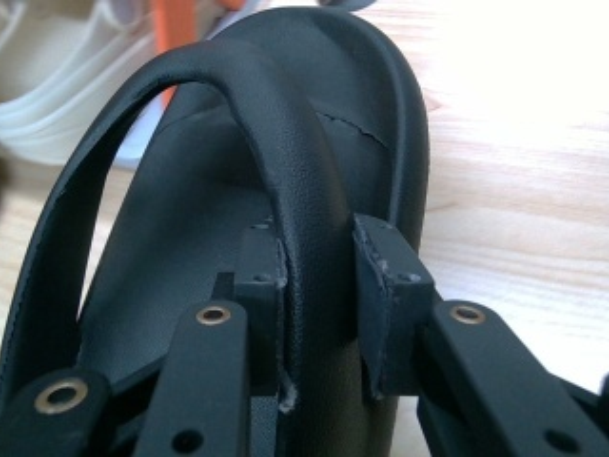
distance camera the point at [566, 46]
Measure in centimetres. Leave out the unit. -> 24.0
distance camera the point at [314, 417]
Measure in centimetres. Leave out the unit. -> 8.4
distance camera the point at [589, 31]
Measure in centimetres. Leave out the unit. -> 24.1
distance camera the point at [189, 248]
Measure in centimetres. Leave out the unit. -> 16.2
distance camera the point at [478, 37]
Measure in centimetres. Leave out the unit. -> 25.6
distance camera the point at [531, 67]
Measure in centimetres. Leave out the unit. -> 23.8
